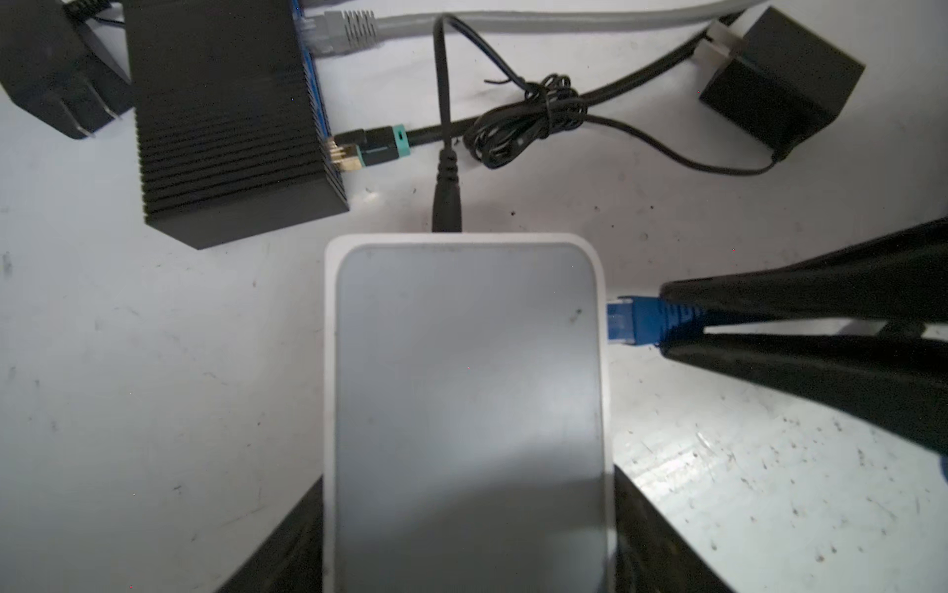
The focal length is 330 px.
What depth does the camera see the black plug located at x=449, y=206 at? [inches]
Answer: 3.8 inches.
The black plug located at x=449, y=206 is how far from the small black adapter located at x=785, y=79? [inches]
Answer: 6.5 inches.
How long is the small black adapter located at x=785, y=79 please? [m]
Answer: 0.067 meters.
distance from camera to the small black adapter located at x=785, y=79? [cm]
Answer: 14.5 centimeters.
